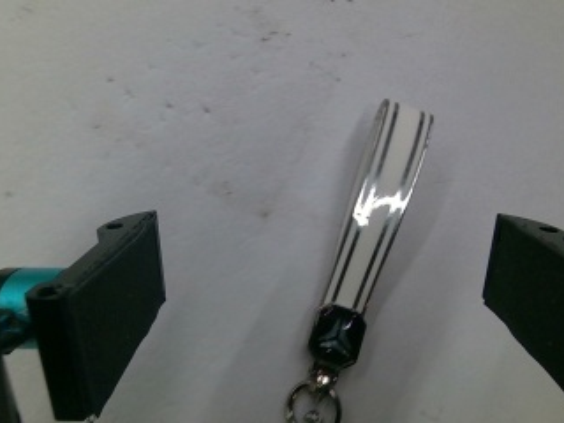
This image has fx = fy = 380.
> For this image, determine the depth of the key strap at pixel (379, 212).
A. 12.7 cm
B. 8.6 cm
A
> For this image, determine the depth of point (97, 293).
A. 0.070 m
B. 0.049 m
A
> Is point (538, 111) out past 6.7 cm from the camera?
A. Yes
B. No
A
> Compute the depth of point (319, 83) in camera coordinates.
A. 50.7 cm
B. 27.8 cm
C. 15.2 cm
C
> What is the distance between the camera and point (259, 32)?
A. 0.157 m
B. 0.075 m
A
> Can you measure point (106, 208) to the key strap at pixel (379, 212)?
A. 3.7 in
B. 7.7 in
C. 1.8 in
A
